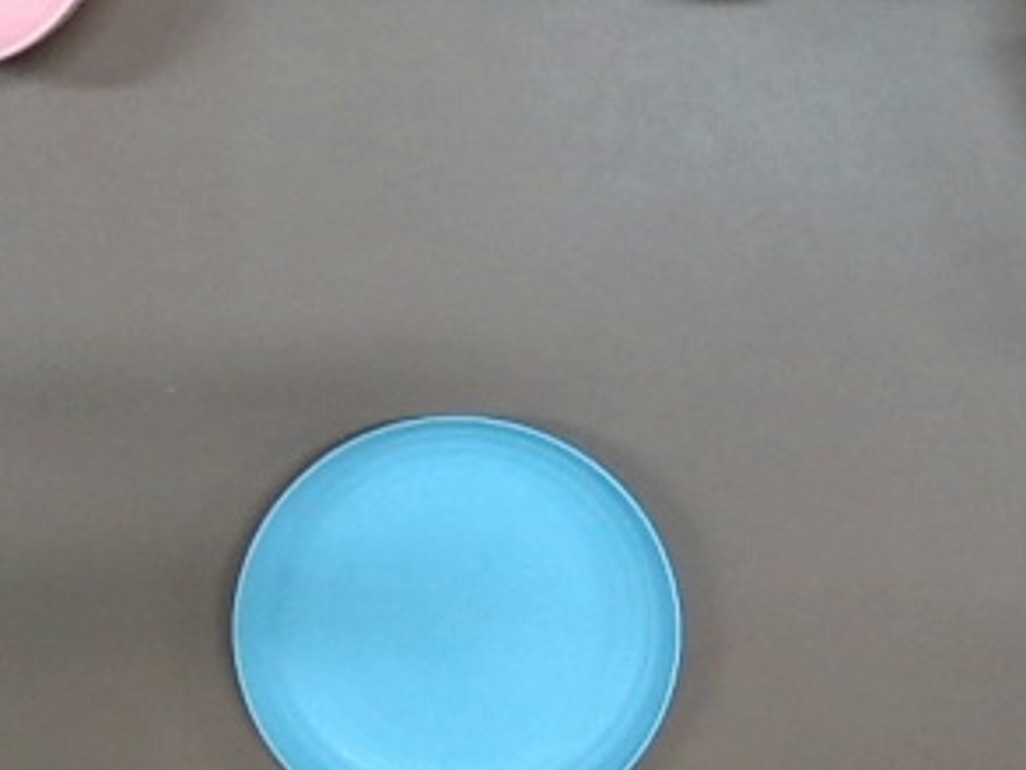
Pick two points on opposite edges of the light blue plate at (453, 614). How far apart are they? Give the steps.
Physical size ≈ 20.0 cm
Edges: (232, 631), (677, 631)
Apparent size = 677 − 232 = 445 px
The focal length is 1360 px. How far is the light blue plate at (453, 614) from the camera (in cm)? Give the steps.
Distance = focal length × physical size / apparent size = 1360 × 20.0 / 445 = 61.1 cm
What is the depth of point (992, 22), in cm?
57.8
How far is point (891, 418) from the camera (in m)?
0.606
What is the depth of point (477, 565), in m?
0.616
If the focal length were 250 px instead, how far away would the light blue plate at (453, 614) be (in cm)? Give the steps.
Distance = focal length × physical size / apparent size = 250 × 20.0 / 445 = 11.2 cm
